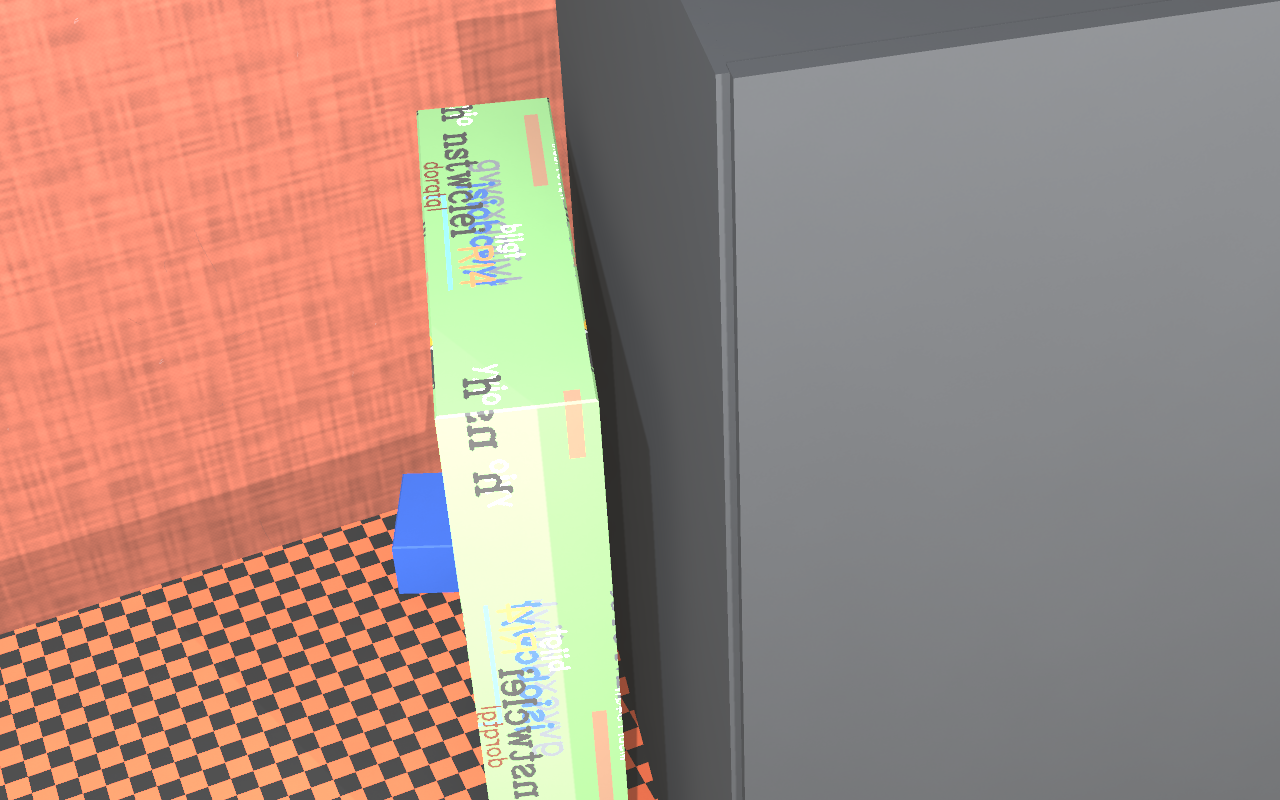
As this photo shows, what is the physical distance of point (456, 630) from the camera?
3.158 ft

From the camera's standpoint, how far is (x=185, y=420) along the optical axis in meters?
1.254

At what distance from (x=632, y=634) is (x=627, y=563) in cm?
4.3

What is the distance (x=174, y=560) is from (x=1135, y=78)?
0.945m

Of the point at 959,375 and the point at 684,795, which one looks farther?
the point at 684,795

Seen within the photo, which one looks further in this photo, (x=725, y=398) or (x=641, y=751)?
(x=641, y=751)

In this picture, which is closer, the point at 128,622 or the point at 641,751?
the point at 641,751

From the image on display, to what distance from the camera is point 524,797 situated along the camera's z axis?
753 mm

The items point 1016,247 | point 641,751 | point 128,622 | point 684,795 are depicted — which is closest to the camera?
point 1016,247

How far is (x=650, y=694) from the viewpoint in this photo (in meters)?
0.838

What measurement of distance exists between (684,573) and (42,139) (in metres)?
0.592

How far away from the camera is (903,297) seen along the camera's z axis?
1.728 ft

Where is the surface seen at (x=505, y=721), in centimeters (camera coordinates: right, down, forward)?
(-4.9, 11.8, 72.5)

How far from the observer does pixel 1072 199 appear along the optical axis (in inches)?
20.38

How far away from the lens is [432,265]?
0.699 m

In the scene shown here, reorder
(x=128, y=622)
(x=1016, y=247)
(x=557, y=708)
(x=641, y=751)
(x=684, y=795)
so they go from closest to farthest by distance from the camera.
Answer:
(x=1016, y=247) → (x=557, y=708) → (x=684, y=795) → (x=641, y=751) → (x=128, y=622)

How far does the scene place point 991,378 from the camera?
551 mm

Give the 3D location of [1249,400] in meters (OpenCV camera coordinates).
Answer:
(0.178, 0.000, 0.577)

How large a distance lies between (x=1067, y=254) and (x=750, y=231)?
0.296 feet

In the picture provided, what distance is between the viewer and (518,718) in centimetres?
72.5

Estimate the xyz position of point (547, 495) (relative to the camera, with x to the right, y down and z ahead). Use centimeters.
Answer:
(-3.1, 3.2, 65.9)

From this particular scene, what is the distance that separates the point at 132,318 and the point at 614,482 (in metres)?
0.466

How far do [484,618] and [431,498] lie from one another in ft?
0.998
